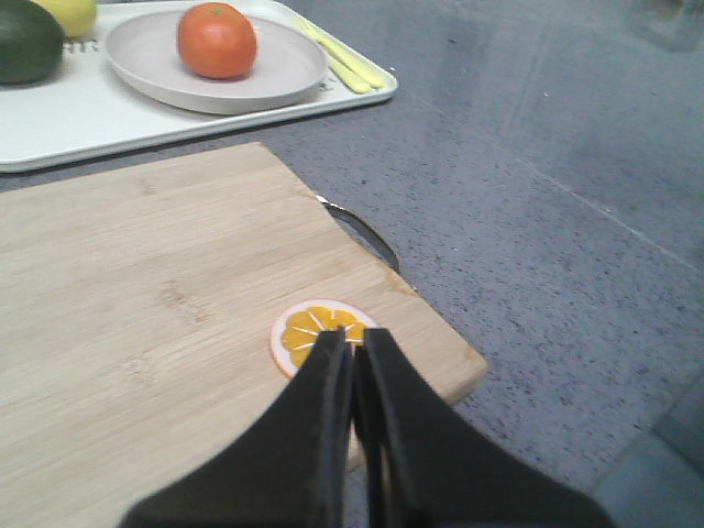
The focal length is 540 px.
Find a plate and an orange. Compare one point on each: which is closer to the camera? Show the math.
Plate: pixel (289, 68), depth ~ 55.1 cm
Orange: pixel (216, 39), depth ~ 46.6 cm
Depths: 46.6 < 55.1
Closer: orange
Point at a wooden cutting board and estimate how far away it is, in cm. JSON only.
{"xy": [150, 275], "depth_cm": 29.2}
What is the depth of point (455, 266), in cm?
36.0
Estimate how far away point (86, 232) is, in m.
0.31
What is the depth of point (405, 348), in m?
0.28
